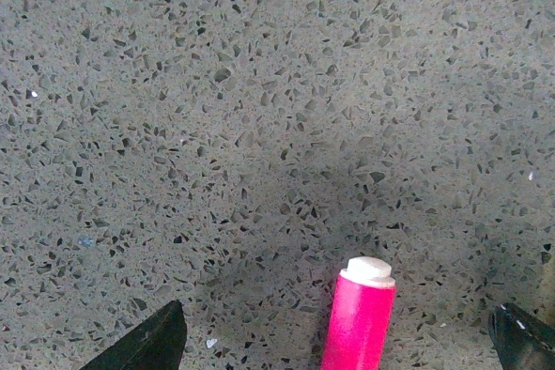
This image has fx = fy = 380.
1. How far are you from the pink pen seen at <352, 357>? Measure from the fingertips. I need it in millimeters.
Roughly 12 mm.
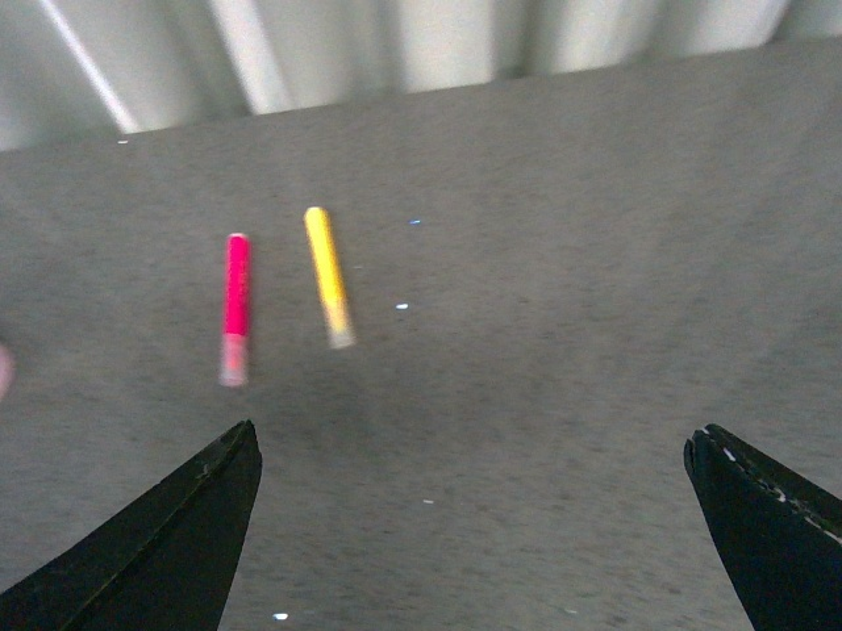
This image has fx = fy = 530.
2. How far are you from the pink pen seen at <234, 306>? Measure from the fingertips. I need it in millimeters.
Roughly 328 mm.
